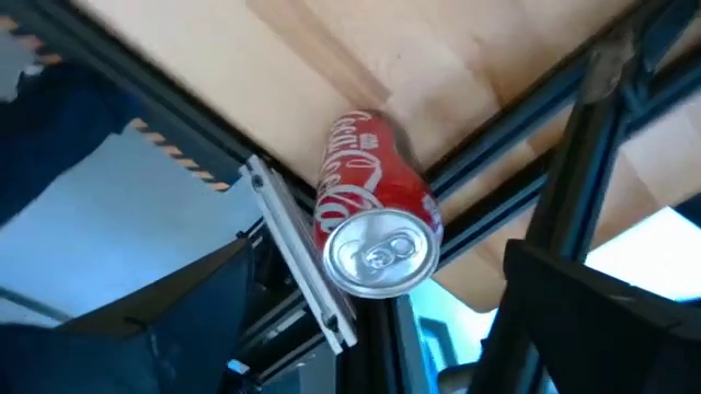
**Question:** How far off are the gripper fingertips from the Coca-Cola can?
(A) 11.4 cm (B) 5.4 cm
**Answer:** (B)

